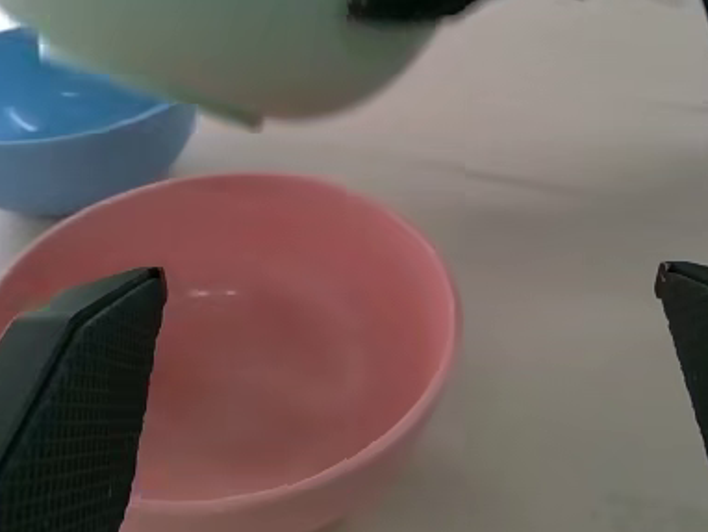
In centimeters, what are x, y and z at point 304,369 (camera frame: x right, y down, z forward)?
(-1.6, 3.4, 24.0)

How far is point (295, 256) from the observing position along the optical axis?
0.851ft

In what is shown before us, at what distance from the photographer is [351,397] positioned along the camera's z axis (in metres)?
0.231

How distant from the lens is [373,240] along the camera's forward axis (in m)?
0.239

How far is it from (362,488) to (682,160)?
0.255m

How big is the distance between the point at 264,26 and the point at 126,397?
108mm

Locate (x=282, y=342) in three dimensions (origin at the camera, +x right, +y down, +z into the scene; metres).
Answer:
(-0.024, 0.025, 0.249)

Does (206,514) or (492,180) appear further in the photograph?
(492,180)

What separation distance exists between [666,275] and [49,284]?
0.184m

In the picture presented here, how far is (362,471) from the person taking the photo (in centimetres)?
17.7

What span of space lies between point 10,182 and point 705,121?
1.123ft

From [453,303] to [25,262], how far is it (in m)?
0.128

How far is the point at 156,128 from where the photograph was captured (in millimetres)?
294

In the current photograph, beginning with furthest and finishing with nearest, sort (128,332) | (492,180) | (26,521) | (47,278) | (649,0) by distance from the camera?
(649,0) → (492,180) → (47,278) → (128,332) → (26,521)

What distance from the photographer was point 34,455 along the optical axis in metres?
0.064

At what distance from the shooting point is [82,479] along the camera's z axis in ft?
0.240

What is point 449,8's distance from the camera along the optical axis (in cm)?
17.6

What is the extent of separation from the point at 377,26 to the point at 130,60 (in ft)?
0.200

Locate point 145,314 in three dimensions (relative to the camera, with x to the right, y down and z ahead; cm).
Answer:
(-2.7, 0.6, 9.4)

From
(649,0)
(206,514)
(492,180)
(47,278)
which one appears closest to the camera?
(206,514)

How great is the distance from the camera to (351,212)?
24.1 cm

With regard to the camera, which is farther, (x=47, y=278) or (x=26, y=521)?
(x=47, y=278)

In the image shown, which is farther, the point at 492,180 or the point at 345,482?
the point at 492,180
